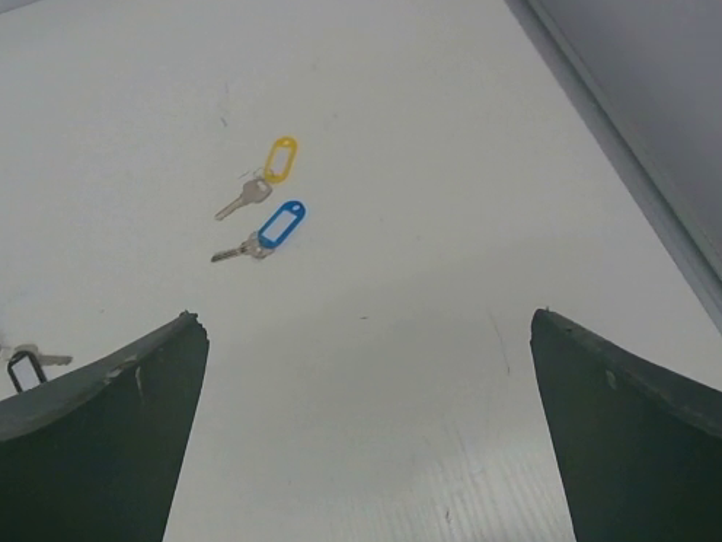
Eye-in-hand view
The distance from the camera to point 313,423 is 15 in.
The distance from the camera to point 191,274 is 18 in.
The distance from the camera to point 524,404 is 14 in.
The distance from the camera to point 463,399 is 15 in.
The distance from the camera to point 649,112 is 18 in.
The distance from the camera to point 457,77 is 19 in.
